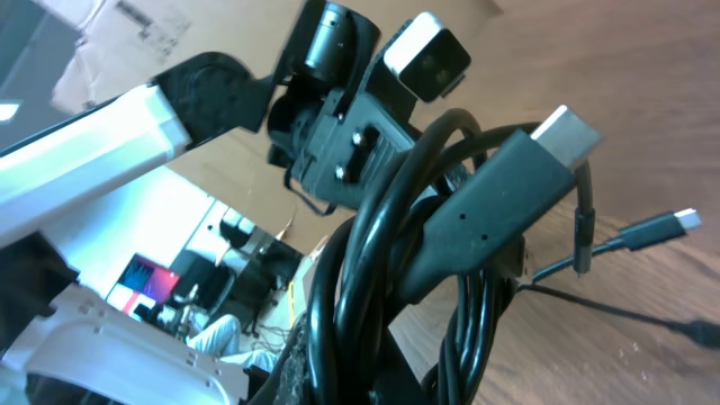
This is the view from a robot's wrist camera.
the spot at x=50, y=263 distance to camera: 32.5 cm
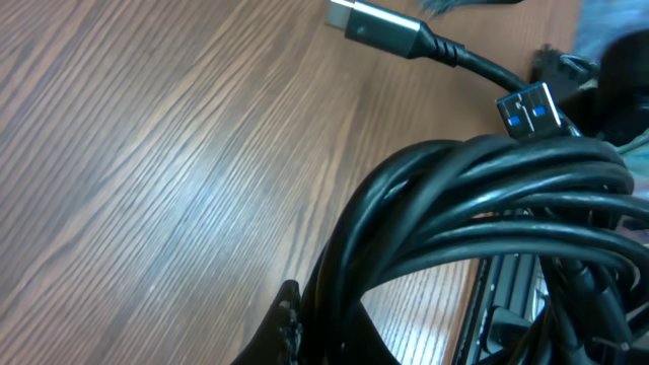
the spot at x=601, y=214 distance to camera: 10.0 cm
